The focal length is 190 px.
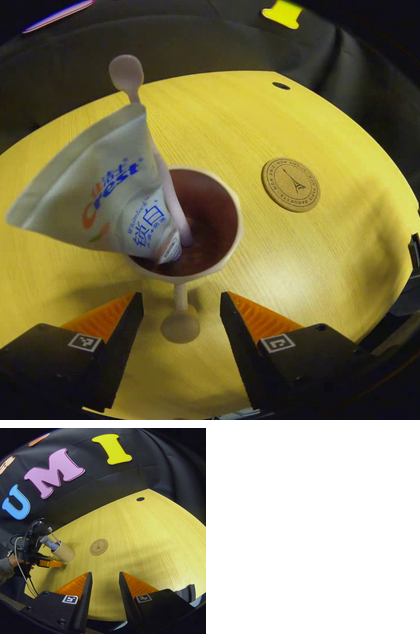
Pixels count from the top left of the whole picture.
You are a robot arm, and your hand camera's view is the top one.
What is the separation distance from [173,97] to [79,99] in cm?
19.1

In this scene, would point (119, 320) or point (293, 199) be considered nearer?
point (119, 320)

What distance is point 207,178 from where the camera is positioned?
0.13 metres

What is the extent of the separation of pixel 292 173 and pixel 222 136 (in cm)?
12.3

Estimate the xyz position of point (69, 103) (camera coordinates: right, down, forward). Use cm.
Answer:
(-26.1, -24.6, 22.9)

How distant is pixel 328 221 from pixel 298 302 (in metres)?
0.13

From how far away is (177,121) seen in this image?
0.913 feet

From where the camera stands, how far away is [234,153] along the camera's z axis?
261mm

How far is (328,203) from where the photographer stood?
24.1 cm

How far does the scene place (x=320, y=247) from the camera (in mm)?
213

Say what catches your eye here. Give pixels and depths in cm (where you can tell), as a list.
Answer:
- cup [196,233]
- coaster [290,184]: 24.5 cm

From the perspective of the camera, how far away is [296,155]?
27.3cm

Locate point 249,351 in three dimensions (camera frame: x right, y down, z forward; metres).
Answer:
(0.024, 0.080, 0.067)

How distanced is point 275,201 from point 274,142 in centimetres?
12.6

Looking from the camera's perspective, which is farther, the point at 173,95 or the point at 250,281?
the point at 173,95

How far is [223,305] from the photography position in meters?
0.13

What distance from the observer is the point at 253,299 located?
0.18 metres

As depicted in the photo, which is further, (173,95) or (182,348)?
(173,95)
